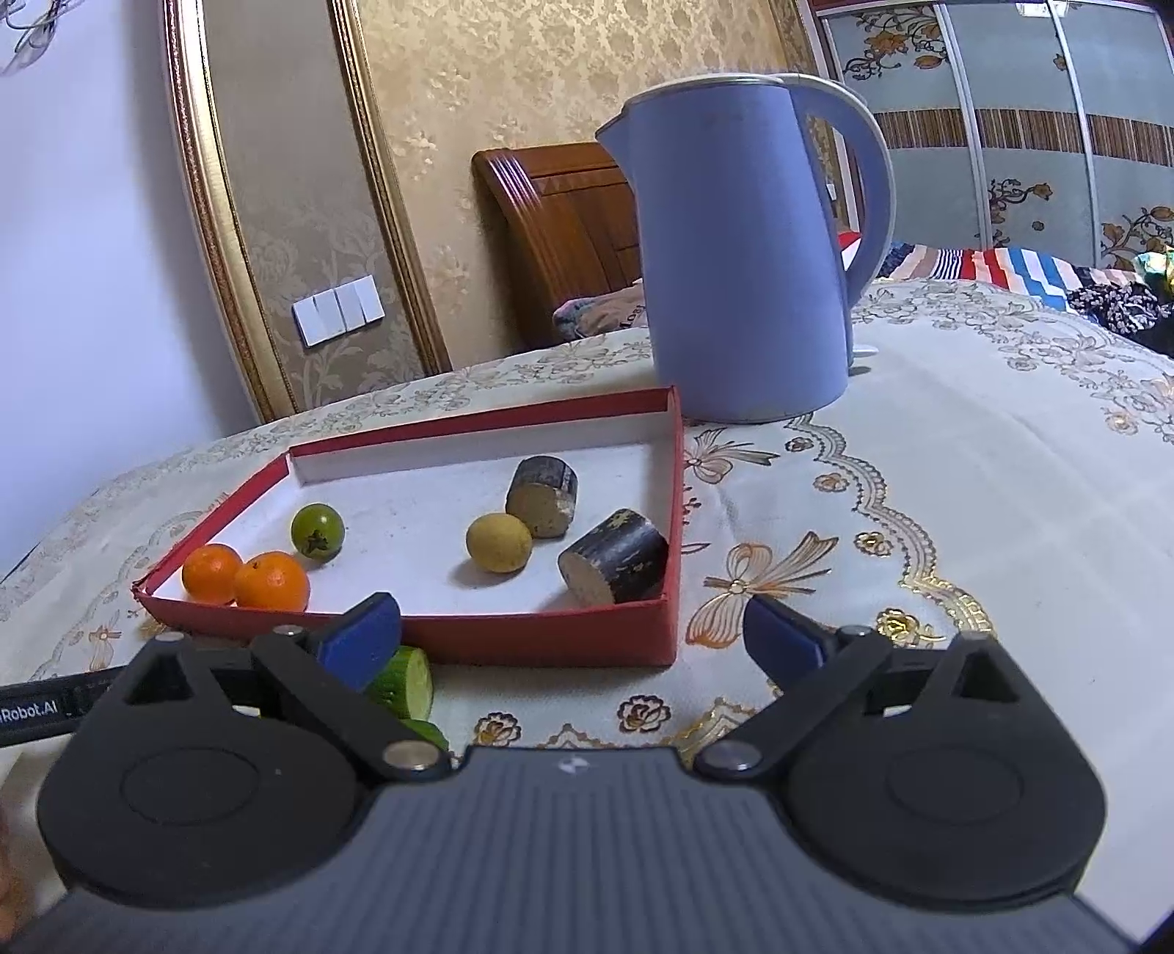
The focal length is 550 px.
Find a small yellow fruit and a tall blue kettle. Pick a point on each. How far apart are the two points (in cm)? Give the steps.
Small yellow fruit: at (499, 541), depth ≈ 24.9 cm
Tall blue kettle: at (752, 296), depth ≈ 32.2 cm
Offset across the image ≈ 20.5 cm
Depth offset = 32.2 - 24.9 = 7.3 cm
Straight-line distance = sqrt(offset across the image^2 + depth offset^2) = sqrt(20.5^2 + 7.3^2) = 21.8 cm
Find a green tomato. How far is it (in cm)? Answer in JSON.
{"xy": [315, 531], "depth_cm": 29.6}
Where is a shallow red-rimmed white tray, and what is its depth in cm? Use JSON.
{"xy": [405, 488], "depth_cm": 37.0}
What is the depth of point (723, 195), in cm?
30.2
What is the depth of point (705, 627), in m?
0.20
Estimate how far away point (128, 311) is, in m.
0.74
